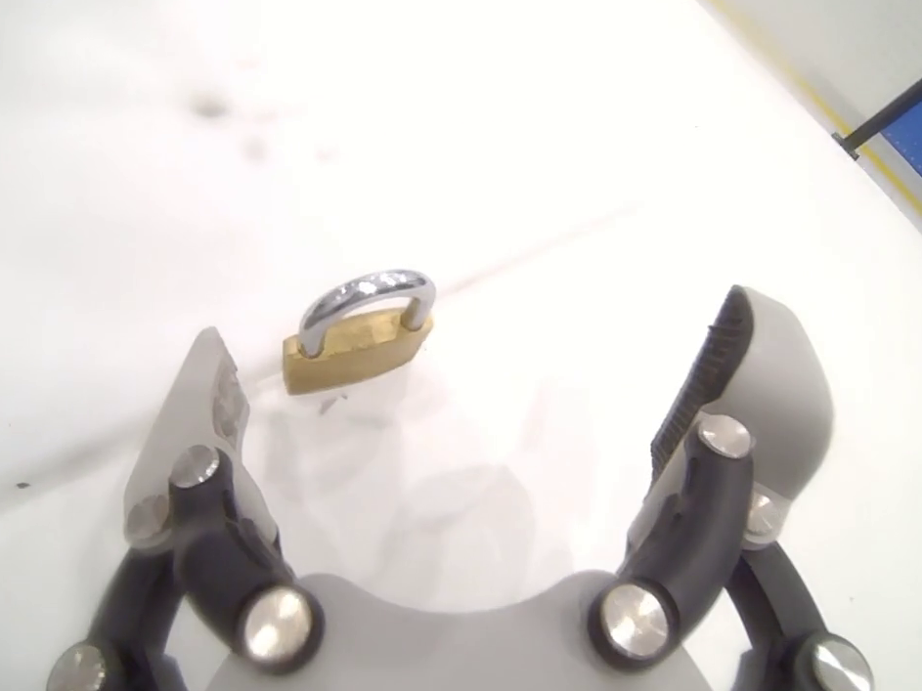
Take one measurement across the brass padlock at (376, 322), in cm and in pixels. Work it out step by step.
Physical span ≈ 4.5 cm
Endpoints: (283, 356), (433, 303)
Apparent span = √((433 − 283)² + (356 − 303)²) = 159 px
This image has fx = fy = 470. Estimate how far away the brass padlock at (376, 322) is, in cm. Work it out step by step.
Distance from the camera = focal length × physical span ÷ apparent span = 470 × 4.5 ÷ 159 = 13.3 cm
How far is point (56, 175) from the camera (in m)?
0.163
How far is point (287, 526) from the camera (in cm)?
14.5
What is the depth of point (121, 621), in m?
0.071
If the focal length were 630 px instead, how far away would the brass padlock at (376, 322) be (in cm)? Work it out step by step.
Distance from the camera = focal length × physical span ÷ apparent span = 630 × 4.5 ÷ 159 = 17.8 cm
